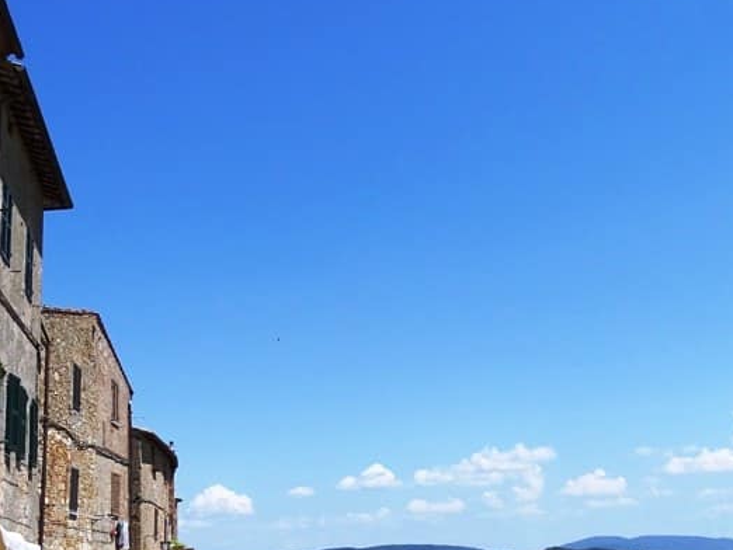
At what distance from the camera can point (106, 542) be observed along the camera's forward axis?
30.1m

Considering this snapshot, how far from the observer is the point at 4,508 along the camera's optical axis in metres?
16.8

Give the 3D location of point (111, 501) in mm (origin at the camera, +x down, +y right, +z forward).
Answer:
(6805, -7650, 31431)

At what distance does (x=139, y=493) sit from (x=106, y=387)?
643 cm

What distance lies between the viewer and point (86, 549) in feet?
89.8

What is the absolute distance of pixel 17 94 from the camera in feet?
57.5

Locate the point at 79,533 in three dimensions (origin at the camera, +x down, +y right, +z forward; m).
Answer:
(6.63, -7.35, 26.73)

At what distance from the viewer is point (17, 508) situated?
1830 cm

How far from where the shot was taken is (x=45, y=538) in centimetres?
2402

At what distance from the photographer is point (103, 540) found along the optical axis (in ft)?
97.4

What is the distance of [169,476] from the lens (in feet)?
148

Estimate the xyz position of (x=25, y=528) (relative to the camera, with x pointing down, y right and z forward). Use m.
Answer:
(4.72, -6.35, 19.43)

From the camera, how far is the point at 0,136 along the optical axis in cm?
1730
